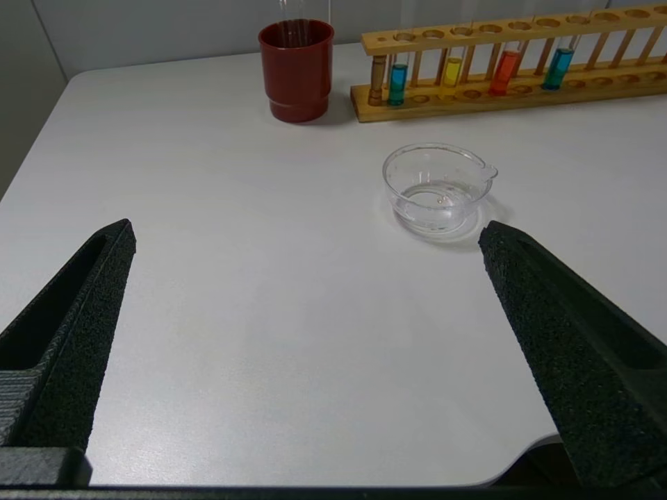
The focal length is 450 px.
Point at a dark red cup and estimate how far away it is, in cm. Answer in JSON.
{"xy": [295, 64], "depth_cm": 46.3}
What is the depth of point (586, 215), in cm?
37.7
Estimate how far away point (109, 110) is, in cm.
57.4
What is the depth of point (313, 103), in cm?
49.9
